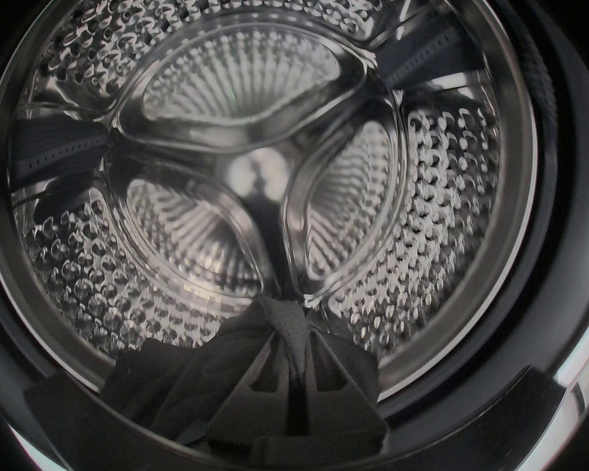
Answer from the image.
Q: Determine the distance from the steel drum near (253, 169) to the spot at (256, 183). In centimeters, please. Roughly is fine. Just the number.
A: 2
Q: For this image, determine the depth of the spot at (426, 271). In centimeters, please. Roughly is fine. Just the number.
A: 19
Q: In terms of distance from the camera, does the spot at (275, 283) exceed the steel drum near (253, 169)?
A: yes
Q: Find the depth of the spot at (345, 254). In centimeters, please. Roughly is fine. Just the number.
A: 32
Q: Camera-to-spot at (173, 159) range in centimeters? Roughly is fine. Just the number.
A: 18
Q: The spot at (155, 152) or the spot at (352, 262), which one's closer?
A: spot at (155, 152)
